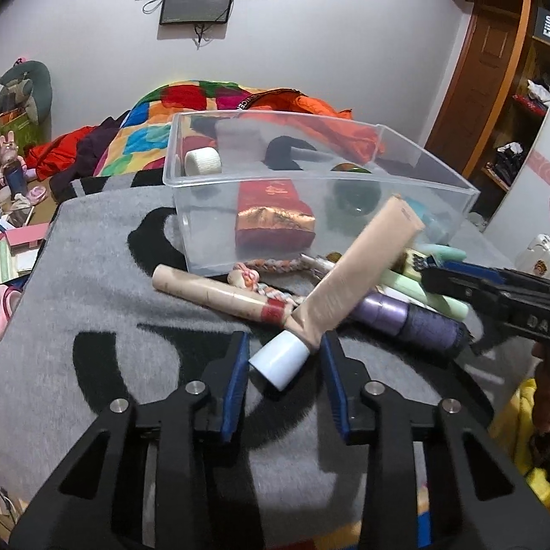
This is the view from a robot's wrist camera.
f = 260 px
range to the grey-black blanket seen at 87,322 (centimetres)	12.2
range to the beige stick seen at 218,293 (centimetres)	14.0
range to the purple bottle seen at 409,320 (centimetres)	13.6
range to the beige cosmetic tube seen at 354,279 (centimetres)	13.3
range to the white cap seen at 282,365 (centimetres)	11.0
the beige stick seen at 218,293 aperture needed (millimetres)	16
